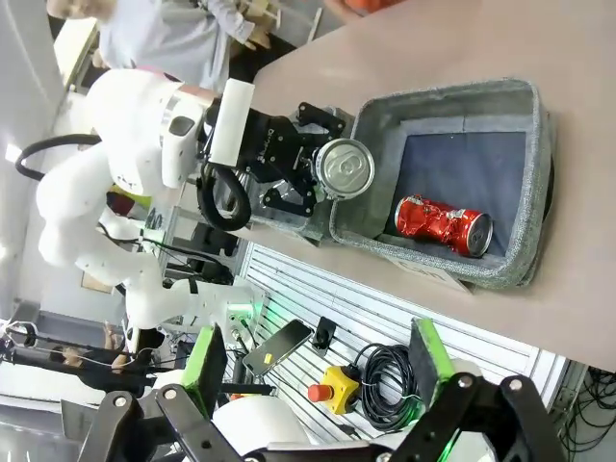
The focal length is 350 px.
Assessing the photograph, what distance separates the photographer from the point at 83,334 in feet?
15.24

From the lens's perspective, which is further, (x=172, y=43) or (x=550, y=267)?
(x=172, y=43)

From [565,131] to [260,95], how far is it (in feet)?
3.18

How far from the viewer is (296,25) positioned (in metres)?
2.99

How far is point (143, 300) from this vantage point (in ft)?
2.97

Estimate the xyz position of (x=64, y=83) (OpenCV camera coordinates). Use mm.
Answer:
(-3589, -2288, 3900)

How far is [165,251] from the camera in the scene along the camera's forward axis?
7.435 feet

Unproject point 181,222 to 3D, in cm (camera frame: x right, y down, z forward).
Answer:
(-103.7, -12.8, 272.6)

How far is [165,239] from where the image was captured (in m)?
2.33

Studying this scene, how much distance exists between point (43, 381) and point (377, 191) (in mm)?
3774

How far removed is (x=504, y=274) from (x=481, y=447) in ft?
0.98

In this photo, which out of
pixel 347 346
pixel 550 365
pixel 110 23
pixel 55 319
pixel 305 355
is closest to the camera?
pixel 550 365

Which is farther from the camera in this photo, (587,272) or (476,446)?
(476,446)

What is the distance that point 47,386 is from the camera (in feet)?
8.44

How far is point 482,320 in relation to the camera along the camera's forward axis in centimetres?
37.5

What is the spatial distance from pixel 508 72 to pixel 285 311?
2.593 feet

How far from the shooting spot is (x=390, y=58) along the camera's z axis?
614 mm

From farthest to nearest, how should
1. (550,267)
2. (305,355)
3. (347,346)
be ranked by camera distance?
1. (305,355)
2. (347,346)
3. (550,267)

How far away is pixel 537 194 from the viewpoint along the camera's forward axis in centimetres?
28.9

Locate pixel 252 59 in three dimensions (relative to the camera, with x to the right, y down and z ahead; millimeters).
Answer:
(-210, -676, 1189)

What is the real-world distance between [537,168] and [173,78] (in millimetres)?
1212

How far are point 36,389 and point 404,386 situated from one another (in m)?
3.64

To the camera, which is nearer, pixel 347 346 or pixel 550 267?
pixel 550 267
